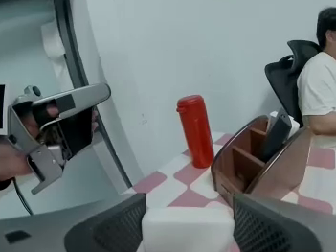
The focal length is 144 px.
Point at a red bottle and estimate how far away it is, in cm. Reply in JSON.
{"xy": [193, 131], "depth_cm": 33.0}
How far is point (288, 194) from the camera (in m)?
0.222
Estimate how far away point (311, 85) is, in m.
0.479
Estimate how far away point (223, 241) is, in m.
0.069
